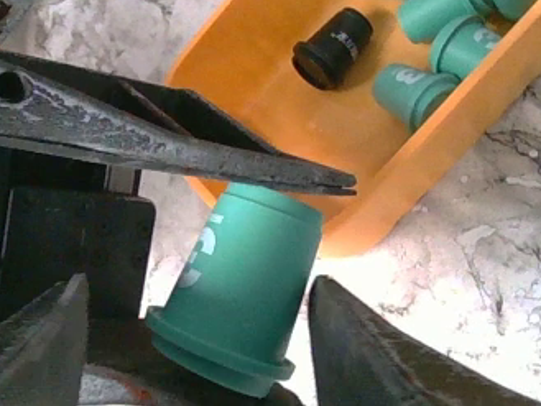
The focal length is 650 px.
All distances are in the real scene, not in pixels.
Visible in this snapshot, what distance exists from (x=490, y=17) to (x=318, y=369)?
0.28m

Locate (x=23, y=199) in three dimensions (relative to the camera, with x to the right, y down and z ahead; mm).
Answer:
(-68, -1, 173)

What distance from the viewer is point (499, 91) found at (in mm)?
312

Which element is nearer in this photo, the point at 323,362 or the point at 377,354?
the point at 377,354

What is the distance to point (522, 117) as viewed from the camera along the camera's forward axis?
340 mm

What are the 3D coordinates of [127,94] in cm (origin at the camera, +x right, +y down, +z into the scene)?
(-4.0, -3.1, 18.0)

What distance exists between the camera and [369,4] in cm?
40.8

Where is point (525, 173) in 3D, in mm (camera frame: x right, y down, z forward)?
(124, -14, 329)

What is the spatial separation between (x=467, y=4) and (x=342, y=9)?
74mm

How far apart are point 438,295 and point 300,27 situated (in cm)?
19.3

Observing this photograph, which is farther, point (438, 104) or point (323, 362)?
point (438, 104)

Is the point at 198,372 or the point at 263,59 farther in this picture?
the point at 263,59

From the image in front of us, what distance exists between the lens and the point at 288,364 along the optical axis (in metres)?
0.14

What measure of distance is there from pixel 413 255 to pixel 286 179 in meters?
0.21

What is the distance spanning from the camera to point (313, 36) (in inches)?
15.25

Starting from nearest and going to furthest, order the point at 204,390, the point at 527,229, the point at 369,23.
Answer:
1. the point at 204,390
2. the point at 527,229
3. the point at 369,23

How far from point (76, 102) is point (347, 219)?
0.570 ft

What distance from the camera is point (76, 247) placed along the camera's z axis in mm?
185

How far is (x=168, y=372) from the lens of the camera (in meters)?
0.15

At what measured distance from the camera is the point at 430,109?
32.9 centimetres

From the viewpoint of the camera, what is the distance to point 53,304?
0.12 metres

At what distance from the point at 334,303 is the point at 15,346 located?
5.8cm

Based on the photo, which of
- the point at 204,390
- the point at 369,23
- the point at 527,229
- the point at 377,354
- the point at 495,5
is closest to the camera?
the point at 377,354
